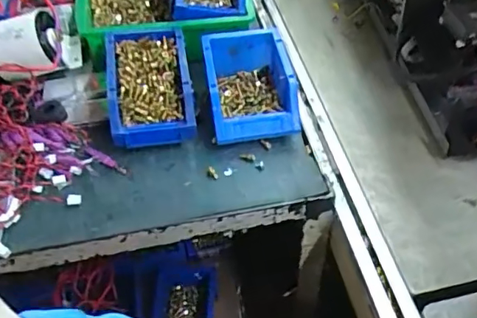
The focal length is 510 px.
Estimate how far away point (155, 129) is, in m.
0.635
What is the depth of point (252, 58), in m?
0.646
